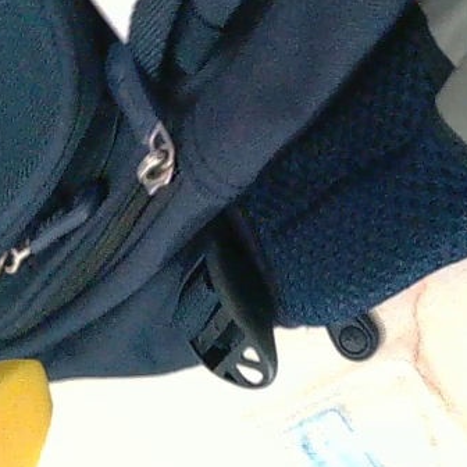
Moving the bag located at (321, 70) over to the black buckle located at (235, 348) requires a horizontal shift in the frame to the left.
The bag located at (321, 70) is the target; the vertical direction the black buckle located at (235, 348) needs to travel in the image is up.
